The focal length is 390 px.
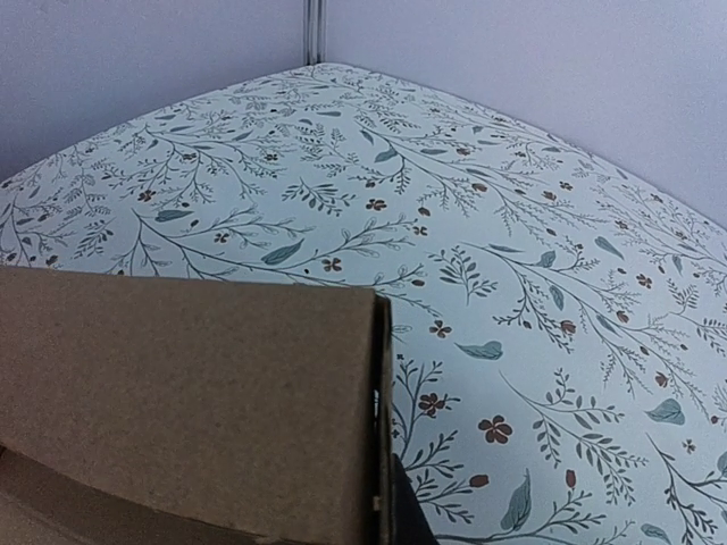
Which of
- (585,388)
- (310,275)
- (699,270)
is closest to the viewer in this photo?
(585,388)

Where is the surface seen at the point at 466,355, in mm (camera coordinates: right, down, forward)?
(57, 48, 209)

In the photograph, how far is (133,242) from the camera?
26.3cm

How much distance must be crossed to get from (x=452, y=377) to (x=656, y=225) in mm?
312

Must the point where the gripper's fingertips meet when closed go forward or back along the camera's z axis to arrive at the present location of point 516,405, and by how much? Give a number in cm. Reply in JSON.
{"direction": "forward", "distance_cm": 9.3}

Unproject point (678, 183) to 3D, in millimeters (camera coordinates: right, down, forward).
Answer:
(406, -112, 379)

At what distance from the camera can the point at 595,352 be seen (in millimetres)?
212

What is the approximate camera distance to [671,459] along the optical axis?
0.509 feet

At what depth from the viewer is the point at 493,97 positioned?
0.515 m

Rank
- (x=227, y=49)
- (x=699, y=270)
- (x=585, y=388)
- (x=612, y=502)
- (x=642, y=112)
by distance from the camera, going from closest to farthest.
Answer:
(x=612, y=502), (x=585, y=388), (x=699, y=270), (x=642, y=112), (x=227, y=49)

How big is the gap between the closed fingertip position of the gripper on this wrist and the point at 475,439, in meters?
0.100

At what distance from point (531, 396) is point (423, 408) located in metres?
0.061

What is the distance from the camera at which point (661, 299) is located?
0.819ft

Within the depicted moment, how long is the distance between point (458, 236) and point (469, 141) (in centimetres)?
18.9

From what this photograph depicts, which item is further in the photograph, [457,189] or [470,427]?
[457,189]

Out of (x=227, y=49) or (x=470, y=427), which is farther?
(x=227, y=49)

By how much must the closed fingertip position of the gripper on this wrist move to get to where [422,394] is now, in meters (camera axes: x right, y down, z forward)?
(0.028, 0.011, 0.098)

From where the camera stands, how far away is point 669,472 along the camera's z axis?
14.9cm

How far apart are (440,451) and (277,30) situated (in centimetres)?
71.0

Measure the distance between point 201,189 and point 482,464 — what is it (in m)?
0.303

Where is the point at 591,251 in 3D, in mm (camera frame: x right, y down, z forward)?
(189, -15, 287)

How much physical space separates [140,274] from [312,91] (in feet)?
1.312

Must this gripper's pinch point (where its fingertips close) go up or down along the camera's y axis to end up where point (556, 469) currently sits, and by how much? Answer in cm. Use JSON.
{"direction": "down", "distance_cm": 4.6}

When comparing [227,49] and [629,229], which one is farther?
[227,49]

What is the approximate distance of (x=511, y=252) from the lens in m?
0.278

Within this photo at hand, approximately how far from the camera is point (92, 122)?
43.7 centimetres

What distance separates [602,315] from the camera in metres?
0.236
